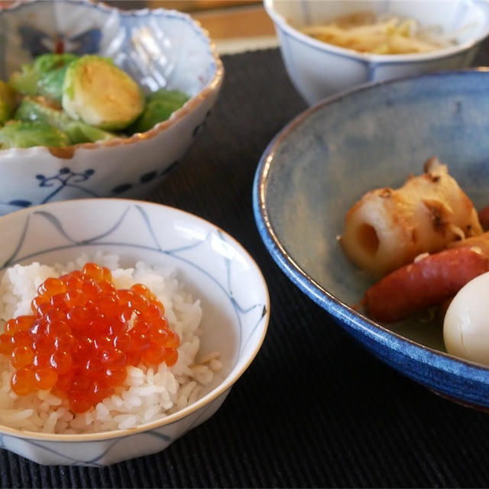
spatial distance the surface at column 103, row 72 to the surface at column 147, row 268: 9.3 cm
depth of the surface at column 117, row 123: 39.0 cm
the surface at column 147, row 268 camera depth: 34.8 cm
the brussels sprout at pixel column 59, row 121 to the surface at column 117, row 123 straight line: 2.3 cm
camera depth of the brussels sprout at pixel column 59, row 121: 38.9 cm
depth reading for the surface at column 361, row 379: 34.1 cm
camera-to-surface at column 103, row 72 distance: 39.3 cm
